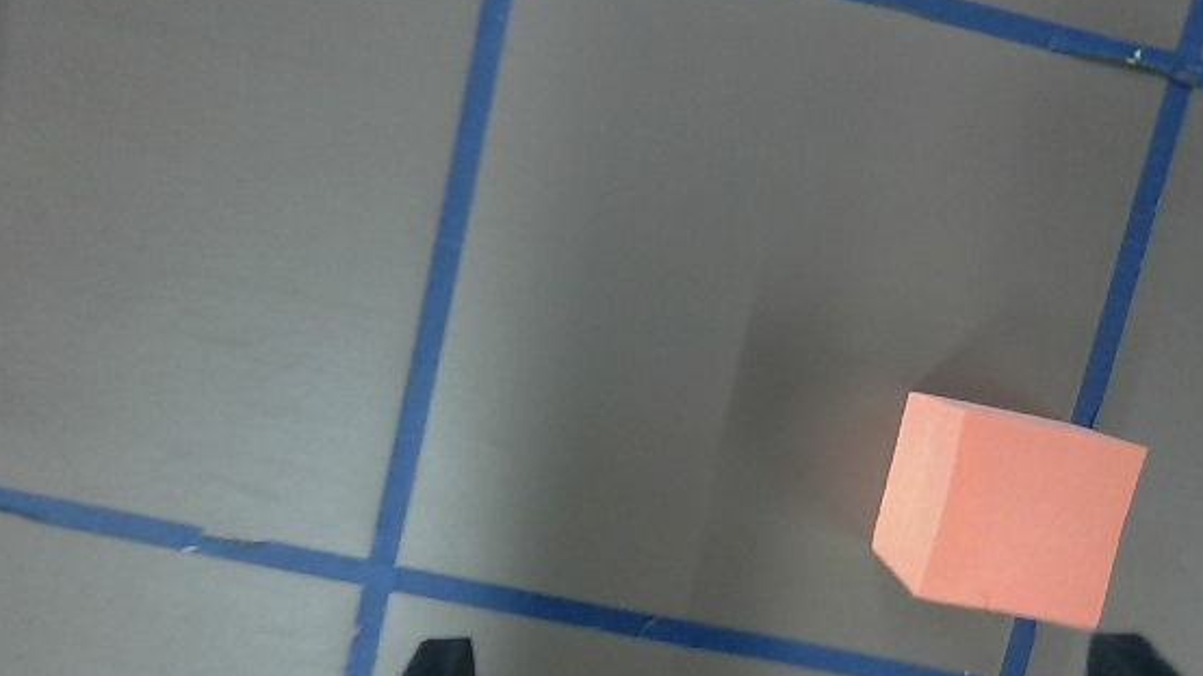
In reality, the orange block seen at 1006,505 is 8.2 centimeters wide.
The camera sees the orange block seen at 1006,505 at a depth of 32.4 centimeters.
